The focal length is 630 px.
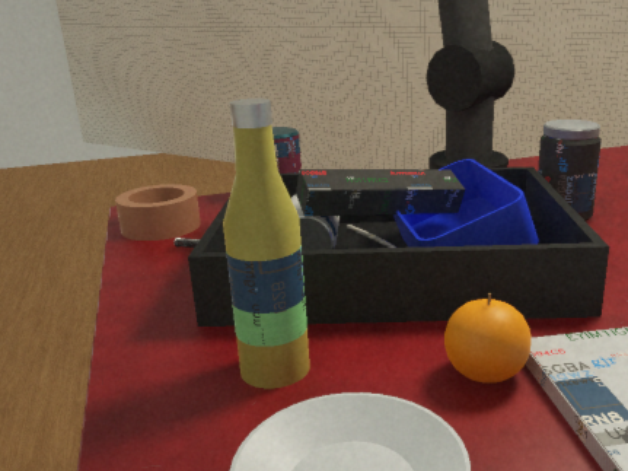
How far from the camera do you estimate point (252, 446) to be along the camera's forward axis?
0.432 metres

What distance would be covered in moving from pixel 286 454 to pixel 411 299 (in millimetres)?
225

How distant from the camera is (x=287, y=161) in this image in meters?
0.976

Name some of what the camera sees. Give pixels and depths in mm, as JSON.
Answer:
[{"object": "bottle", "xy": [264, 257], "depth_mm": 488}, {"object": "jar", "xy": [571, 161], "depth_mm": 812}]

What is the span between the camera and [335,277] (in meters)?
0.609

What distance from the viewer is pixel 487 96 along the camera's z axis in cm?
101.4

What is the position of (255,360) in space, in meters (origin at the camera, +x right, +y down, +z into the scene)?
(-0.047, 0.103, 0.523)

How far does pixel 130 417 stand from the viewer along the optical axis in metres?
0.507

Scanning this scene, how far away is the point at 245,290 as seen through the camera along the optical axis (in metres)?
0.502

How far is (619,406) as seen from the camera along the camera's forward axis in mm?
444

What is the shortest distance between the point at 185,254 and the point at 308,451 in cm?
43.3

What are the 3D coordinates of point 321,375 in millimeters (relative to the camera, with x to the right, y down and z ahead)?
(7, 120, 542)

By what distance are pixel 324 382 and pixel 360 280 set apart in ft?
0.383

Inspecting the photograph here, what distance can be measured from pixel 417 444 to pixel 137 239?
565mm

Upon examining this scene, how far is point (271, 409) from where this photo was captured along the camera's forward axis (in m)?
0.503
